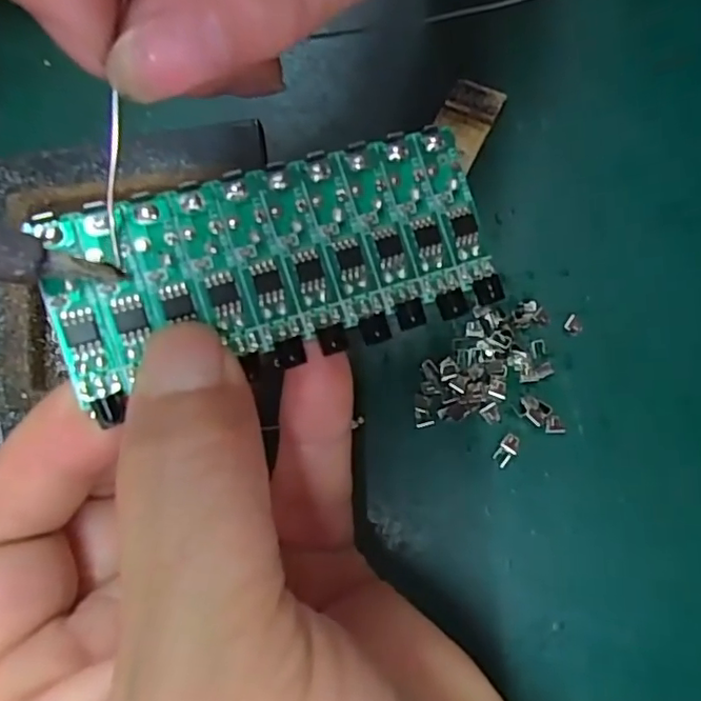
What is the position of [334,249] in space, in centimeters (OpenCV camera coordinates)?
(-0.3, -1.9, 11.1)

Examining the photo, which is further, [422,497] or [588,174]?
[588,174]

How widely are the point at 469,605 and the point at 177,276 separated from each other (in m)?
0.124

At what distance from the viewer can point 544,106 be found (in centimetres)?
20.2

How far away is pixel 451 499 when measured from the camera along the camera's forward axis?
0.175m

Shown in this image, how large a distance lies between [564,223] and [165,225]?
136 mm

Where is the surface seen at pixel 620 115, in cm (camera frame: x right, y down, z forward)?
(9.1, -7.9, 20.1)

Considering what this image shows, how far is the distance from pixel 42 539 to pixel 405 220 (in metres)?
0.088

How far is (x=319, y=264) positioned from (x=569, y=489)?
11.1 centimetres

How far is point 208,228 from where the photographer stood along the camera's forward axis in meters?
0.107

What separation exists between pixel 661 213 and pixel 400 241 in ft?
0.403

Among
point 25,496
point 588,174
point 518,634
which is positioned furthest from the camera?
point 588,174

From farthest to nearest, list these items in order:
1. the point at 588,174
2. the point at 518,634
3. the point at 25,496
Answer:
the point at 588,174 > the point at 518,634 > the point at 25,496

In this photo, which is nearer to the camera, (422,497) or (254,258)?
(254,258)

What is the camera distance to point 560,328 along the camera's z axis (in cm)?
18.4

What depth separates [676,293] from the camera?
0.186m

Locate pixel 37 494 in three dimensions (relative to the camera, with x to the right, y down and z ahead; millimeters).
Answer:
(-53, 24, 101)

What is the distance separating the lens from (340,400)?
11.2cm

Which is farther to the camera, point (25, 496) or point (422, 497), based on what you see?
point (422, 497)

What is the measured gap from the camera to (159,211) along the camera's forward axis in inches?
4.13

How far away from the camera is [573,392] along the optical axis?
0.180 m

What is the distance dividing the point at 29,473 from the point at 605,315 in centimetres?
16.1

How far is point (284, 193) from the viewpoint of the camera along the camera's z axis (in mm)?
110
